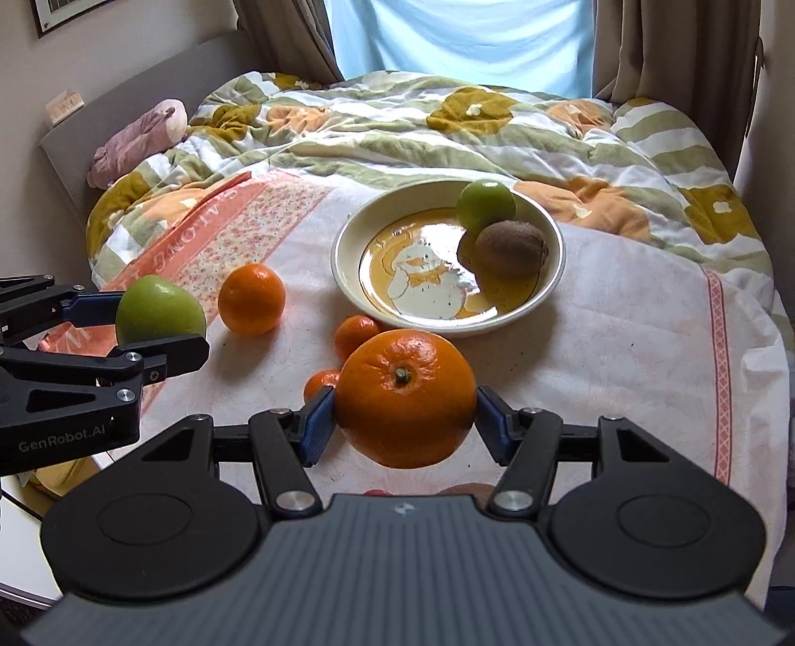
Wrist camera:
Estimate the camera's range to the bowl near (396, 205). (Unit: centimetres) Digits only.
37.3
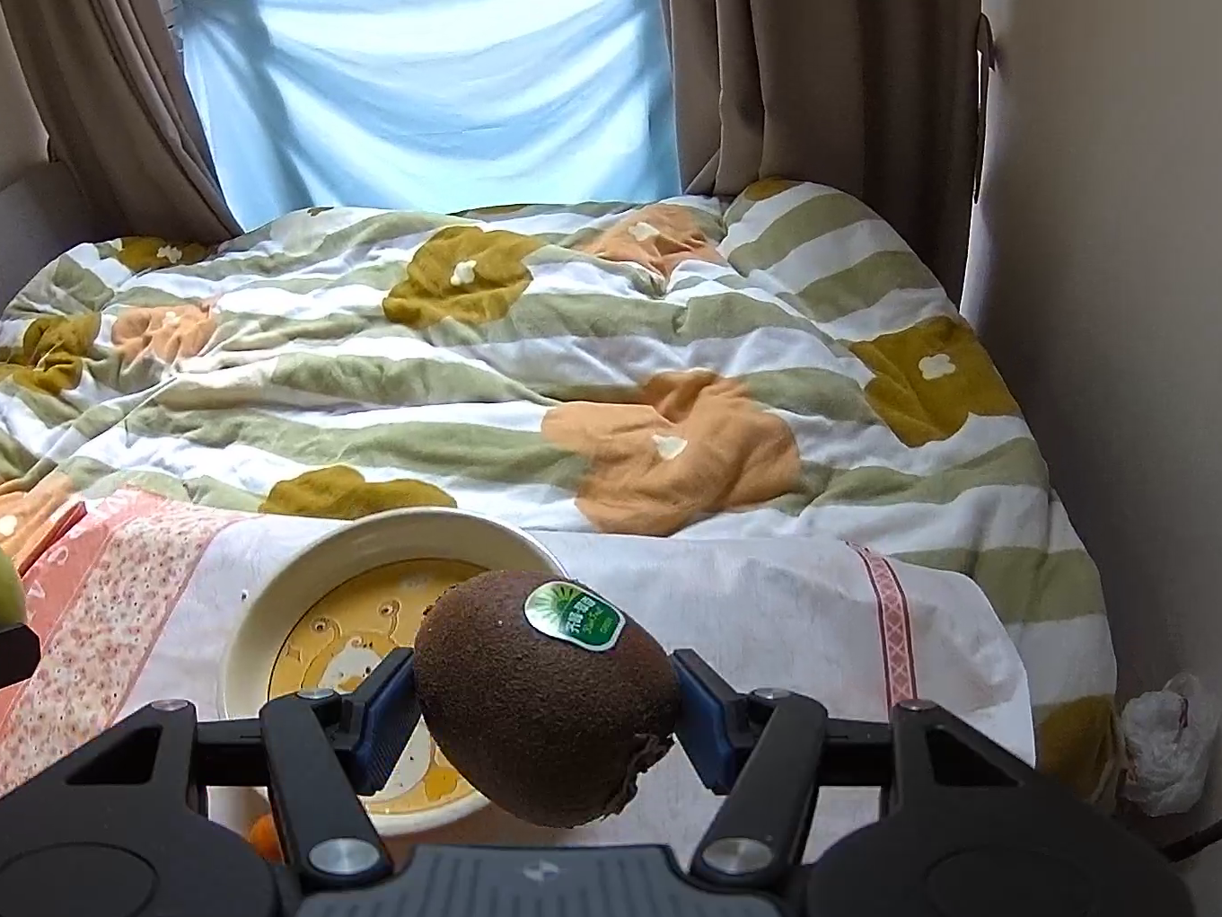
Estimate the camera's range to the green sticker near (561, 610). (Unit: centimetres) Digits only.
12.4
